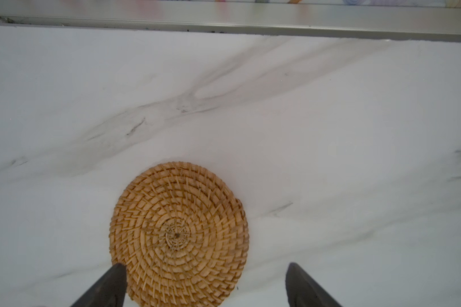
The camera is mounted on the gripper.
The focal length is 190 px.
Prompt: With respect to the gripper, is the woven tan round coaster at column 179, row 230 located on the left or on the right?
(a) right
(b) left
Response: (b)

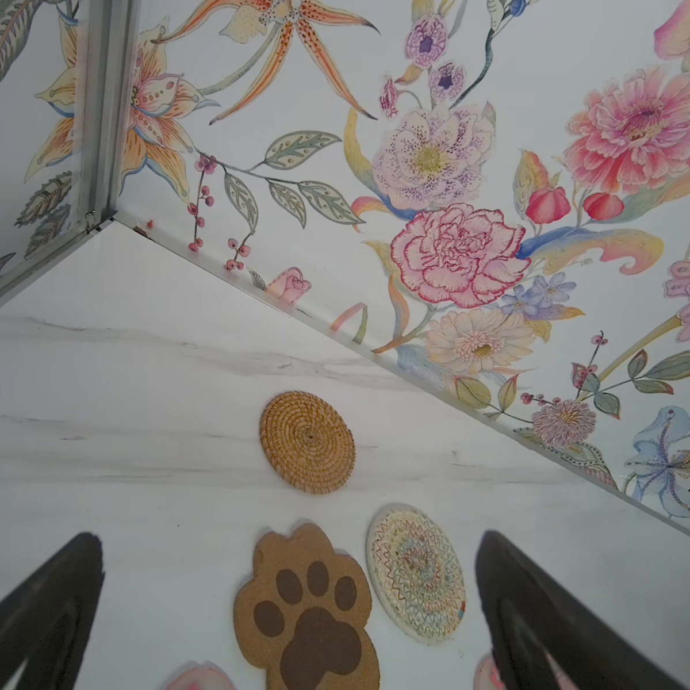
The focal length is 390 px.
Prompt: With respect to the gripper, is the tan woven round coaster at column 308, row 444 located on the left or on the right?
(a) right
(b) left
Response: (a)

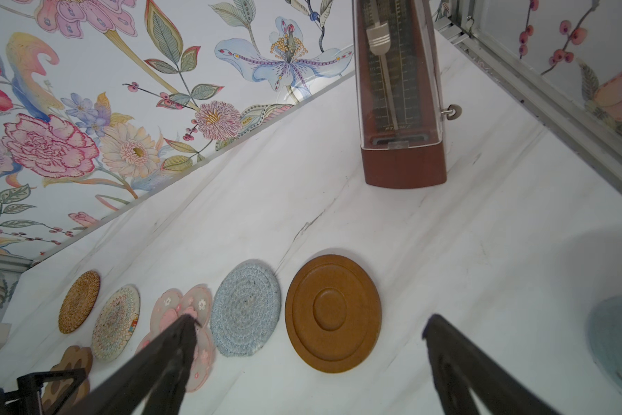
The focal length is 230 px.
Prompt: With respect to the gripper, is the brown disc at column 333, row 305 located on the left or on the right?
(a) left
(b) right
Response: (b)

